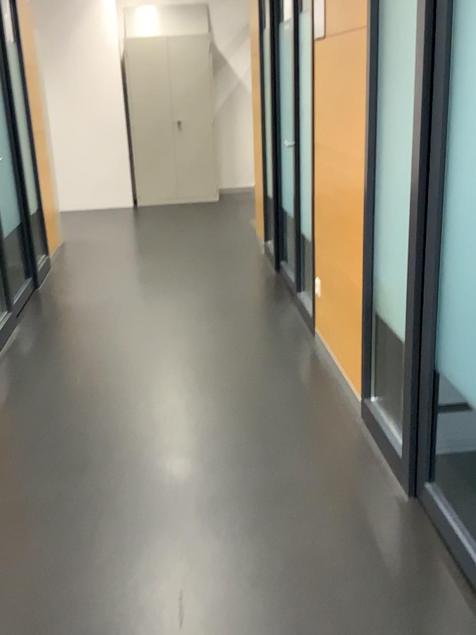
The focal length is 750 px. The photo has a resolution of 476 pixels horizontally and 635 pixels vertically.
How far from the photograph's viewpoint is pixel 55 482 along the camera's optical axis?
2.84m

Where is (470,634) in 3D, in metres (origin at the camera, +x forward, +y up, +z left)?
(1.99, -0.83, -0.61)

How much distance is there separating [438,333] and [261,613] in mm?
997

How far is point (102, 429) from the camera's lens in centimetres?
327

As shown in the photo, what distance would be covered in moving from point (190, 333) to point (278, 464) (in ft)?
5.48

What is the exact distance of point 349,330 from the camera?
3555 millimetres

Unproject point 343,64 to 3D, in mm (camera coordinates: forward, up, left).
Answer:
(3275, 1095, -453)

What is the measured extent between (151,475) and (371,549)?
902mm

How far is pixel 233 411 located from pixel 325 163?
1281 mm

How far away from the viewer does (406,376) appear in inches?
101

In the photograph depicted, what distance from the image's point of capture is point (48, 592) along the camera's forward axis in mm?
2220

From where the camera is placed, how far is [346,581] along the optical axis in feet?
7.32

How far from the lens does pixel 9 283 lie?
15.6 ft

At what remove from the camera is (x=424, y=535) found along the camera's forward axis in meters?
2.44

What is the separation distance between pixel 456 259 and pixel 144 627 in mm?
1355

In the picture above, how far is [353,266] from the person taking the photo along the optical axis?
3.37 meters

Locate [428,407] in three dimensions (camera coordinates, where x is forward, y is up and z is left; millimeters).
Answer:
(2453, -293, -613)
